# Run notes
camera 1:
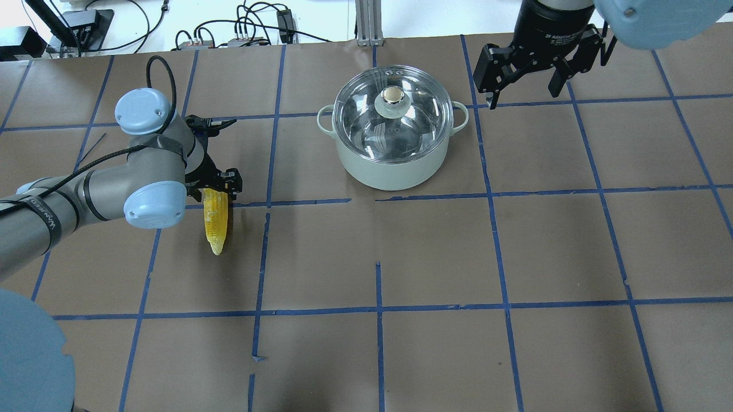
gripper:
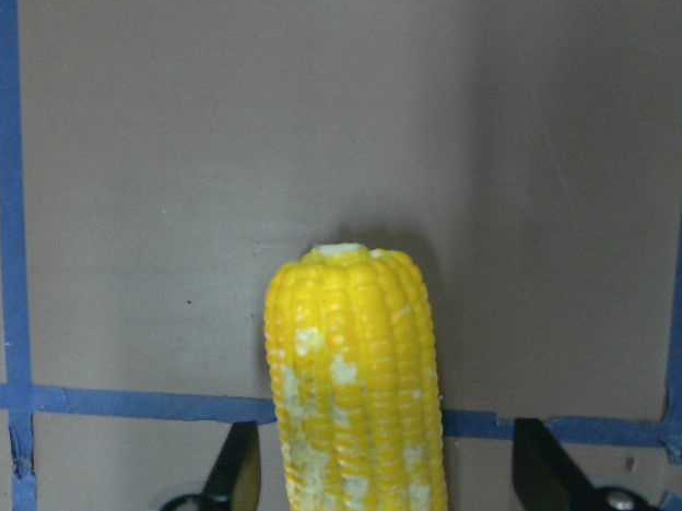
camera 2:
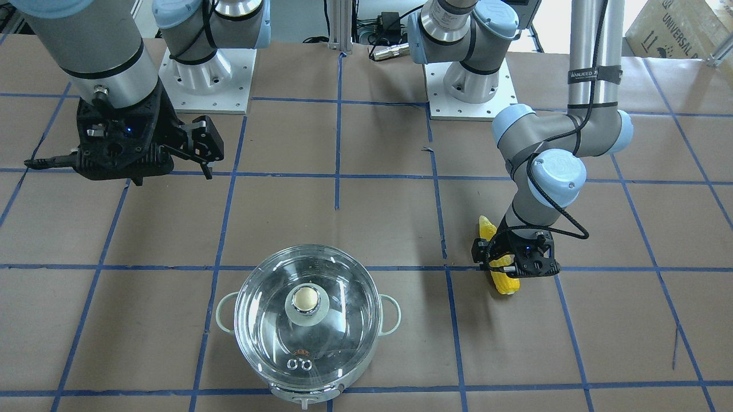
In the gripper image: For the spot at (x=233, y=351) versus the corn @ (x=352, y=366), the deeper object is the spot at (x=233, y=351).
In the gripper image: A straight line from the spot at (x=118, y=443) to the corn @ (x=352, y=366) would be 111 millimeters long.
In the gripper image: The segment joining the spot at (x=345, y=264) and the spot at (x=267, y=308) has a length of 27 millimeters.
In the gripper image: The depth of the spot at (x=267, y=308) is 147 millimeters.
